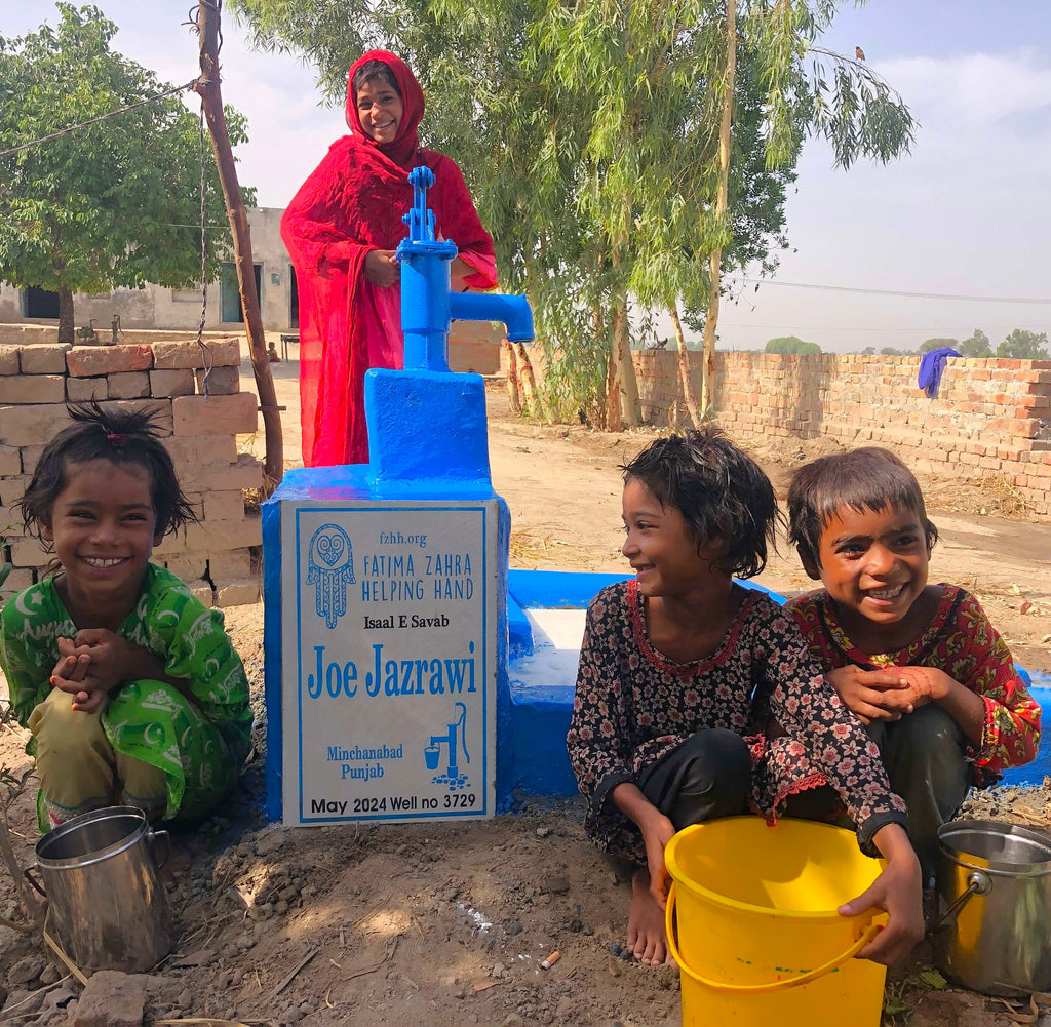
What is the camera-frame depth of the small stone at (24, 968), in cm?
179.7
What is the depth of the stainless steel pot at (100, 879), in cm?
176.7
